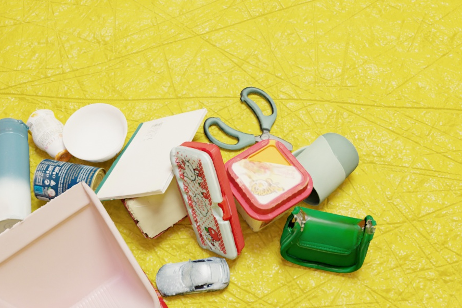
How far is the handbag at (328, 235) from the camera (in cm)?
73.2
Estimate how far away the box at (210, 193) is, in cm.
73.5
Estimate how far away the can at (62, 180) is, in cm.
83.8
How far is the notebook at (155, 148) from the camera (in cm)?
80.9
